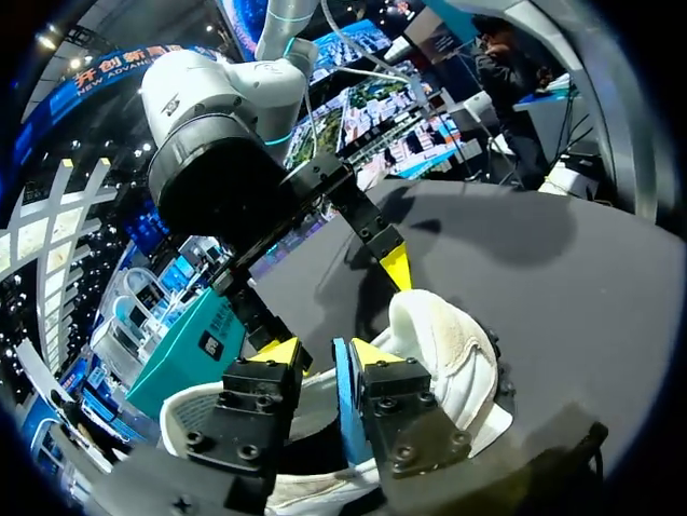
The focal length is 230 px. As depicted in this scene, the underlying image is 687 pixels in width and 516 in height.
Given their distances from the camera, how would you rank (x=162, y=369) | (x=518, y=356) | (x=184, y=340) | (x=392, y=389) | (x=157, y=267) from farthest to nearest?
(x=157, y=267), (x=184, y=340), (x=162, y=369), (x=518, y=356), (x=392, y=389)

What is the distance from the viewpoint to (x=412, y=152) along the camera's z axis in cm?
219.6

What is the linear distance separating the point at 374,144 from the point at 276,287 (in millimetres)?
2064

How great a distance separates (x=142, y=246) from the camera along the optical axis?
4.374 m

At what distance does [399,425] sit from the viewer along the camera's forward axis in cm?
5.1

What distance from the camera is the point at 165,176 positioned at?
0.249 ft

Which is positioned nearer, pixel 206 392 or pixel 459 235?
pixel 206 392

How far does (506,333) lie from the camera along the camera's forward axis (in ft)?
0.498

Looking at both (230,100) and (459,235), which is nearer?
(230,100)

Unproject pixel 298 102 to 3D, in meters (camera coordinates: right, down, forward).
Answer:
(-0.056, -0.197, 0.236)

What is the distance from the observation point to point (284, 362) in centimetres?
8.5

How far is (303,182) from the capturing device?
0.137 m

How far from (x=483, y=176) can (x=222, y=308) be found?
2.402m

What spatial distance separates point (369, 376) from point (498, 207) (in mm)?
321

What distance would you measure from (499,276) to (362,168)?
88.32 inches

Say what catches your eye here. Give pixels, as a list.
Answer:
- blue-edged black insole [342, 388]

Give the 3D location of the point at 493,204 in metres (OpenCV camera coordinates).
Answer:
(0.232, -0.082, 0.291)

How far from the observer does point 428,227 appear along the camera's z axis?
37.2 cm
